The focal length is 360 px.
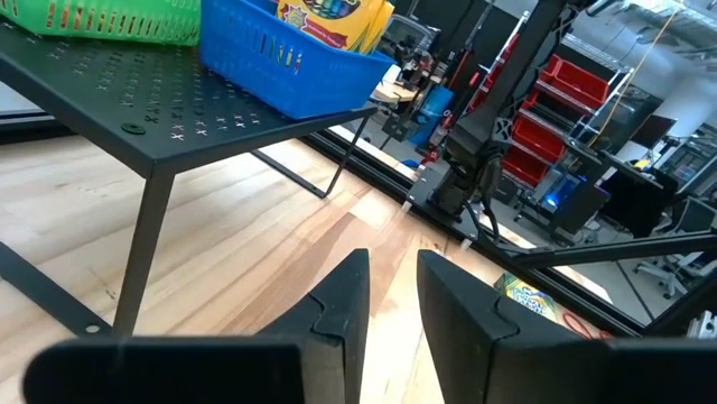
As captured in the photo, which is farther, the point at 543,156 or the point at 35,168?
the point at 543,156

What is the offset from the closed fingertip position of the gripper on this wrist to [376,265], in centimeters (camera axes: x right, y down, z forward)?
(0.7, 4.9, 30.1)

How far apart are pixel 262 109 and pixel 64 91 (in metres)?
0.110

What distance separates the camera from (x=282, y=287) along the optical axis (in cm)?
31.5

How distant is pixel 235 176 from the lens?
0.426m

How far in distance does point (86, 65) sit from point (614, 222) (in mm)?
4201

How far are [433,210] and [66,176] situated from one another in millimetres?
444

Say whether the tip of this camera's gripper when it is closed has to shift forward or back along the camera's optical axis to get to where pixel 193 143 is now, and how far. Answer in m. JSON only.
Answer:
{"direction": "forward", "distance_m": 0.063}

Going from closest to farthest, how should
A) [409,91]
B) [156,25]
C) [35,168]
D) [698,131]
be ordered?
[156,25], [35,168], [409,91], [698,131]

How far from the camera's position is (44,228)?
0.841 ft

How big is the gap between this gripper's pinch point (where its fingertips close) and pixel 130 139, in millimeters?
126

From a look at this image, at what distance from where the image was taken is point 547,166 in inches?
145.24

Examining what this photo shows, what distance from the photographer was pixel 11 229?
0.245 m

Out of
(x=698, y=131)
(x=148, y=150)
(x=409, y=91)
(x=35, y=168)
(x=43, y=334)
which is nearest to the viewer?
(x=148, y=150)

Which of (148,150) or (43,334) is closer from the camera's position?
(148,150)

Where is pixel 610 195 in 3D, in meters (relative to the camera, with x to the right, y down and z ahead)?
(2.321, -0.089, 3.357)

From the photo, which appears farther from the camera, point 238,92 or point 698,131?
point 698,131

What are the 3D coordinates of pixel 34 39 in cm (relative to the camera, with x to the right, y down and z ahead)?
(-16.7, -8.4, 18.3)

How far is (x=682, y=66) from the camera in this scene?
11.711 ft

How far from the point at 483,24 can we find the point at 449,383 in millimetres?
4058

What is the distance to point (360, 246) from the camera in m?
0.425

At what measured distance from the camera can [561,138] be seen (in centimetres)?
356.7

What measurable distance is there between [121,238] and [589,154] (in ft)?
12.813

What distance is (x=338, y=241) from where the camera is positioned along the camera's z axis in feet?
1.359

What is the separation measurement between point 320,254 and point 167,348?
347 mm

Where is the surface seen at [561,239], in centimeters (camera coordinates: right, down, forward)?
(194.9, 33.3, 350.7)

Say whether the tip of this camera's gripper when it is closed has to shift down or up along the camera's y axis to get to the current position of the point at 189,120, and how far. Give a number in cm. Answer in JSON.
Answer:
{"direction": "up", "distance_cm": 6.4}
